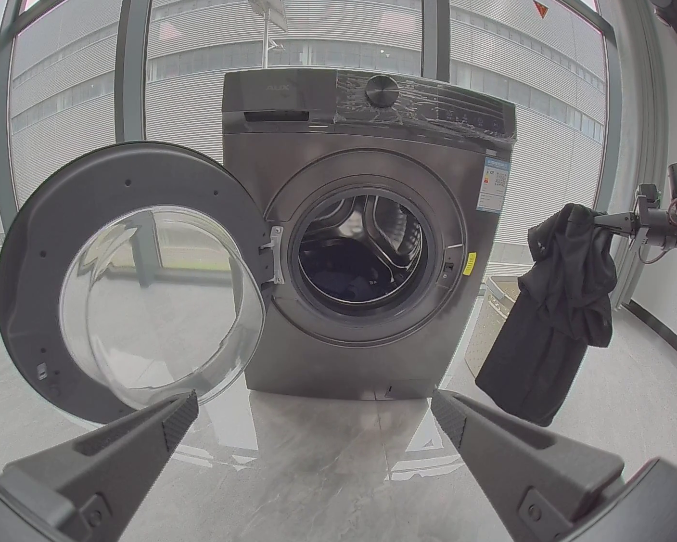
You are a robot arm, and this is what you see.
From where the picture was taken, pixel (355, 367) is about 25.4 in away.
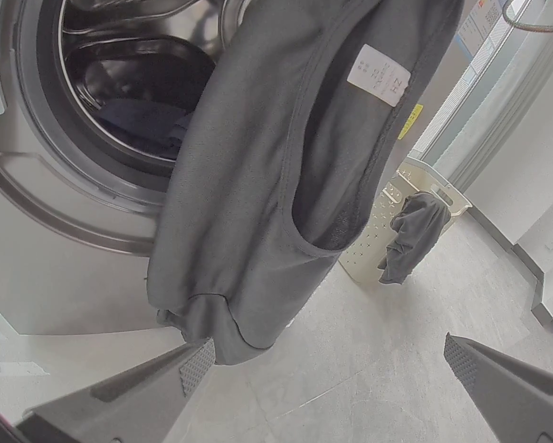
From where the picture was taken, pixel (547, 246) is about 53.2 in away.
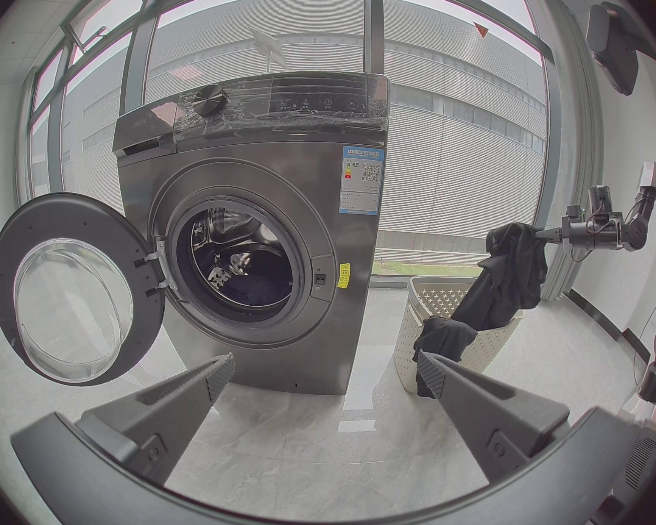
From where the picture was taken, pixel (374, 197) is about 12.1 in away.
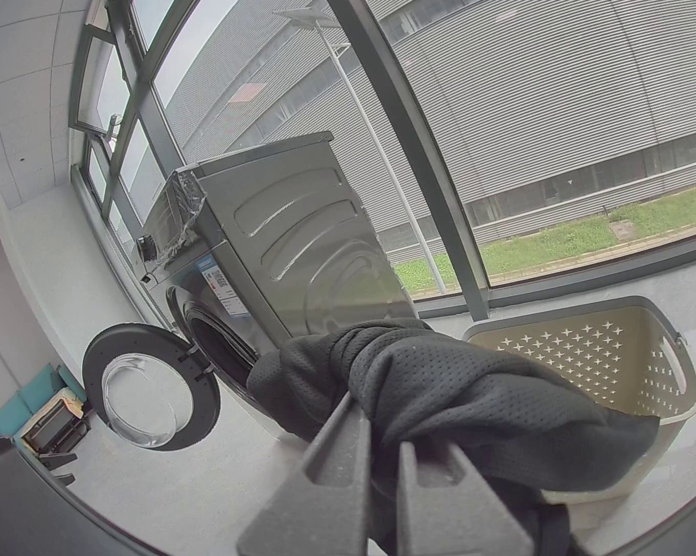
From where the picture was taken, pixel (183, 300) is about 22.5 in away.
